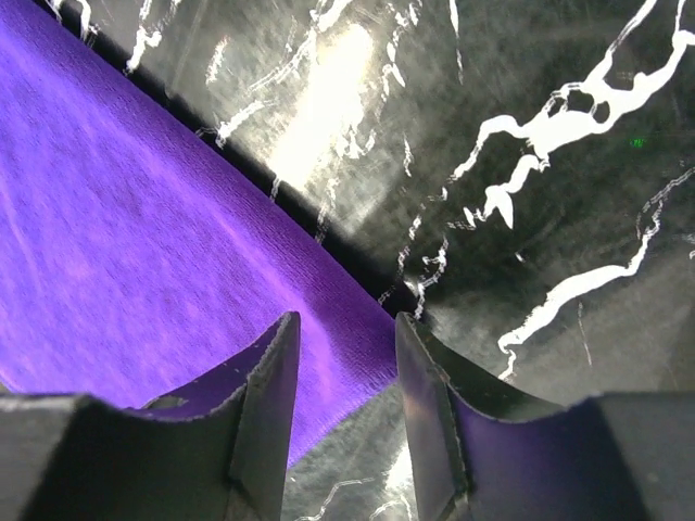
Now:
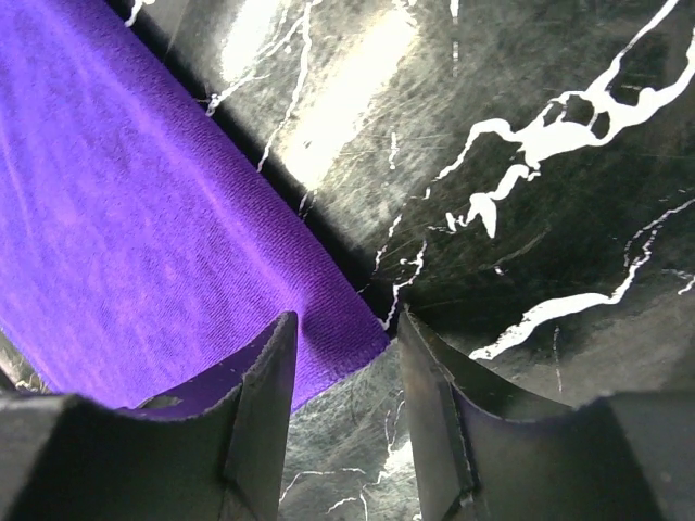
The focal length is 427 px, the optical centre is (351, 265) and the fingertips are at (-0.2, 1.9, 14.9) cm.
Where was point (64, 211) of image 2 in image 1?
[76, 265]
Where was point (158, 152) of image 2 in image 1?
[171, 194]
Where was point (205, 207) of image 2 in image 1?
[224, 241]
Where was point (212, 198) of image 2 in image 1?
[230, 231]
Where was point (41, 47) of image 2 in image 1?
[43, 110]
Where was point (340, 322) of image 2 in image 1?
[368, 336]
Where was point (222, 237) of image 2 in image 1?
[243, 267]
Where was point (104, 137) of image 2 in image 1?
[114, 187]
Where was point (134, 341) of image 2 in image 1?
[158, 384]
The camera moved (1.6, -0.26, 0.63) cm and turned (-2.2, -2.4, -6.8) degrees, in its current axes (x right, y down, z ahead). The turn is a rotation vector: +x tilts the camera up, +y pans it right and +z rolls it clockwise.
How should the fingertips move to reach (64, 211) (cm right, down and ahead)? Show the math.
Match in image 1: (76, 265)
Lens distortion: small
With the camera's turn undone = (76, 265) rotated by (2.2, 2.4, 6.8) degrees = (103, 218)
Shift in x = 103 − 64 = 39 px
Pixels from centre = 103 − 351 = -248 px
Depth = (focal length × move right − pixels from centre × move ahead) ÷ shift = (427 × 1.6 − (-248) × 0.63) ÷ 39 = (683.2 − (-156.24)) ÷ 39 = 839.44 ÷ 39 = 21.5 cm
Right of the camera ≈ -14.7 cm
Down from the camera ≈ -2.8 cm
From the fingertips = (right, down, depth) − fingertips = (-14.7, -2.8, 21.5) − (-0.2, 1.9, 14.9) = (-14.5, -4.7, 6.6) cm
Between the fingers? no
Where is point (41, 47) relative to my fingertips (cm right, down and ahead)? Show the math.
Match in image 1: (43, 110)
Lens distortion: small
With the camera's turn undone = (43, 110) rotated by (2.2, 2.4, 6.8) degrees = (86, 62)
Shift in x = 86 − 41 = 45 px
Pixels from centre = 86 − 351 = -265 px
Depth = (focal length × move right − pixels from centre × move ahead) ÷ shift = (427 × 1.6 − (-265) × 0.63) ÷ 45 = (683.2 − (-166.95)) ÷ 45 = 850.15 ÷ 45 = 18.9 cm
Right of the camera ≈ -13.9 cm
Down from the camera ≈ -9.8 cm
From the fingertips = (right, down, depth) − fingertips = (-13.9, -9.8, 18.9) − (-0.2, 1.9, 14.9) = (-13.7, -11.7, 4.0) cm
Between the fingers? no
